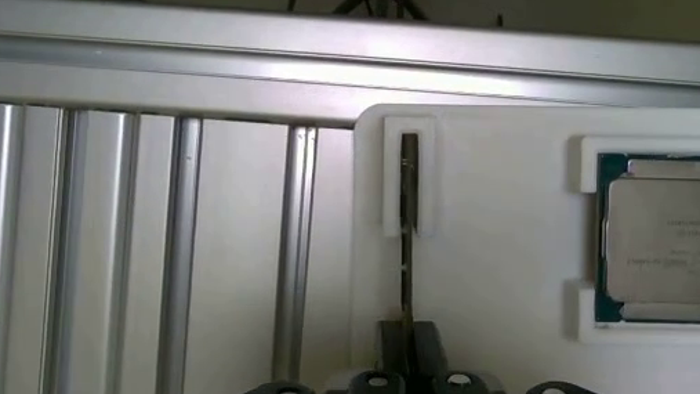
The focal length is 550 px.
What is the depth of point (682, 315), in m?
0.17
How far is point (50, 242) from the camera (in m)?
0.19
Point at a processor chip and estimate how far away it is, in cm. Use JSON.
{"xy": [670, 210], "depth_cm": 16.5}
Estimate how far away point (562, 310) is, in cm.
17.7
